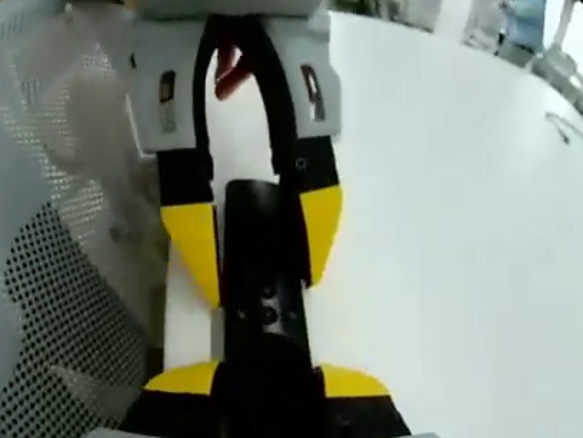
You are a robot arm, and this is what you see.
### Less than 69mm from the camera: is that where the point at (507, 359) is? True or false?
False.

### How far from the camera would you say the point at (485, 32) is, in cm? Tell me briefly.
Measured from the camera, the point at (485, 32) is 241.5cm away.

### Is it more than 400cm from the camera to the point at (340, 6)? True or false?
False.

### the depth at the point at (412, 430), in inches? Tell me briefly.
The point at (412, 430) is at a depth of 4.3in.

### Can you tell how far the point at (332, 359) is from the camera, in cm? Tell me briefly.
The camera is separated from the point at (332, 359) by 13.1cm.

